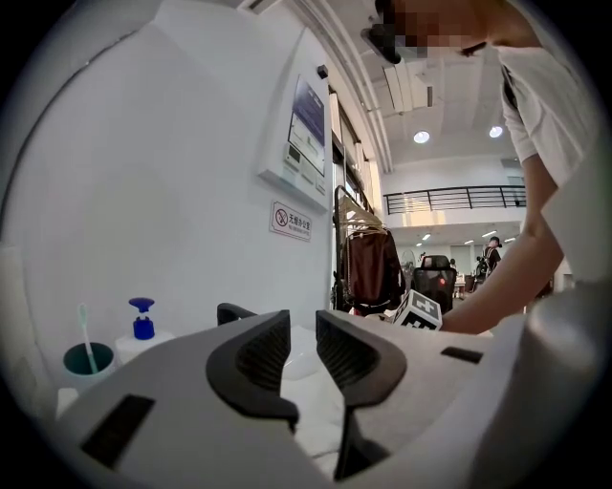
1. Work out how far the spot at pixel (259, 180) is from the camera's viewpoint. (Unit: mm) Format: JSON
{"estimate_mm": 445}
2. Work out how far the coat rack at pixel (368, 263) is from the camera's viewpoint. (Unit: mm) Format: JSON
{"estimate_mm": 1246}
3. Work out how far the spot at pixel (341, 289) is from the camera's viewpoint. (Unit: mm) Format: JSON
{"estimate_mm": 709}
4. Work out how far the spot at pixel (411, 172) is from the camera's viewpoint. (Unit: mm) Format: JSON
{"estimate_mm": 4440}
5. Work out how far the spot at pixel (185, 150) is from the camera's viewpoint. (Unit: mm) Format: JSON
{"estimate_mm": 249}
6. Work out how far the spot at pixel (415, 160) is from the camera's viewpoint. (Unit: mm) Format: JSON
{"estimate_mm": 4208}
